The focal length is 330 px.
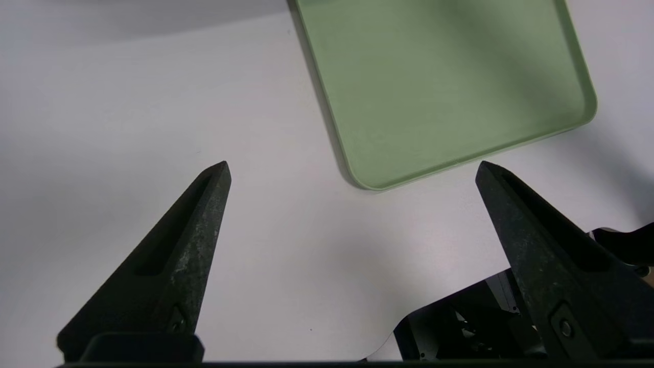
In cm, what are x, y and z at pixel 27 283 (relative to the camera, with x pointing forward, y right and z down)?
(29.3, -26.5, 9.1)

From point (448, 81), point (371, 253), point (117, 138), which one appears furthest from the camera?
point (448, 81)

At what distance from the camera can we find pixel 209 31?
356 mm

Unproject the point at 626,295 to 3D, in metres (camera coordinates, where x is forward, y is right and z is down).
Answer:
(0.069, 0.064, 0.024)

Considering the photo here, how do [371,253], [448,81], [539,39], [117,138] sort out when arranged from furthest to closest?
[539,39] → [448,81] → [371,253] → [117,138]

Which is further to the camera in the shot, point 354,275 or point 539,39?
point 539,39

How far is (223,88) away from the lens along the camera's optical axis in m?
0.35

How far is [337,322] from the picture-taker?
355 millimetres

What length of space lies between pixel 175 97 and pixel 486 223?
390 mm

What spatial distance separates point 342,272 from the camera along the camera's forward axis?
1.188 feet

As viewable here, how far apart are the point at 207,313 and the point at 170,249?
0.916 feet

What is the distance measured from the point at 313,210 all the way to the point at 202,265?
0.27m

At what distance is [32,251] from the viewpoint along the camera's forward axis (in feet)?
0.97

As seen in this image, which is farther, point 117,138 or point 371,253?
point 371,253

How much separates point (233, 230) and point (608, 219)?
19.73 inches

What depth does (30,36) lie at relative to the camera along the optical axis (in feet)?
1.03

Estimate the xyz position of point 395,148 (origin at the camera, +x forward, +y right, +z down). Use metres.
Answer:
(0.391, 0.085, -0.039)

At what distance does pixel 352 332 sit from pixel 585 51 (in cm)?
51.3

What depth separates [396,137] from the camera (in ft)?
1.29

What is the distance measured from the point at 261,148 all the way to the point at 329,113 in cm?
8.8

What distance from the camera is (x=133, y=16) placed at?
0.34 meters

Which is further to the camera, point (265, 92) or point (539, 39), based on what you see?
point (539, 39)

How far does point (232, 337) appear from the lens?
0.33 m
